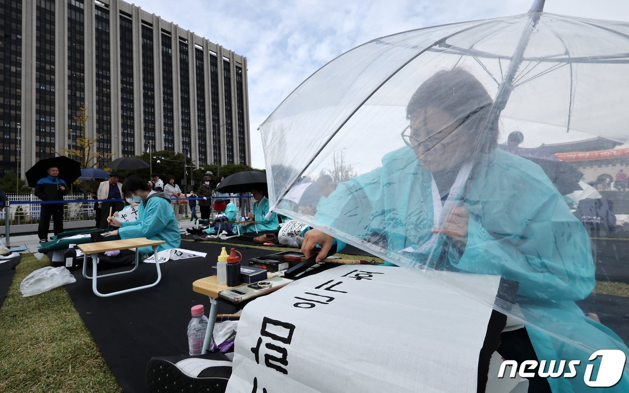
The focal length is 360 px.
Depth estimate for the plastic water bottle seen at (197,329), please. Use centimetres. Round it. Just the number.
161
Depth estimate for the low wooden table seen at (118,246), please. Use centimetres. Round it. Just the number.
265
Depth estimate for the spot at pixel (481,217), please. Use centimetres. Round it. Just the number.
90
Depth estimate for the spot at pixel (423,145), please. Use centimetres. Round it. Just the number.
104
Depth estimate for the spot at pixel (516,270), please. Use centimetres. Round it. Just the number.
86
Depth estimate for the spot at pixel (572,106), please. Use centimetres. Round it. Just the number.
88
